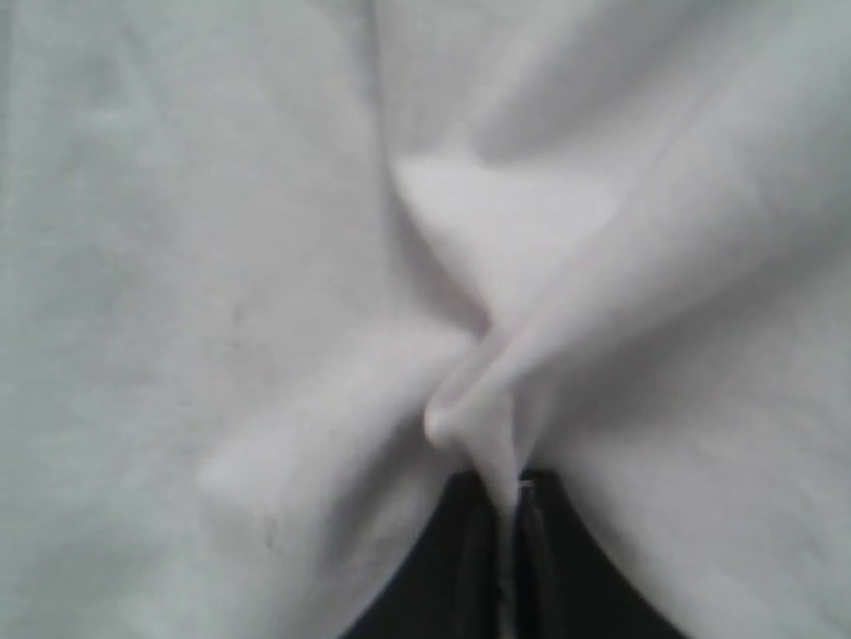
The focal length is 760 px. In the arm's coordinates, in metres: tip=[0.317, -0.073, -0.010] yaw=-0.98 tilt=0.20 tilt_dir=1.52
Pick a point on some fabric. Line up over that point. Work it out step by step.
Fabric: pixel (347, 244)
Spot straight below the gripper: (511, 508)
Error right in the image ≈ -0.027 m
Error up in the image ≈ 0.043 m
Image right, in the arm's axes = (cos(yaw), sin(yaw)) = (cos(-0.98), sin(-0.98)) = (0.557, -0.830)
Image up, in the arm's axes = (-sin(yaw), cos(yaw)) = (0.830, 0.557)
Move = error right · image right + error up · image up = -0.027 · (0.557, -0.830) + 0.043 · (0.830, 0.557) = (0.021, 0.046) m
Goal = tip + move = (0.317, -0.073) + (0.021, 0.046) = (0.338, -0.027) m
Length of the move = √(0.021² + 0.046²) = 0.051 m
Already lined up (within 0.02 m)? 0.051 ≥ 0.02, so no
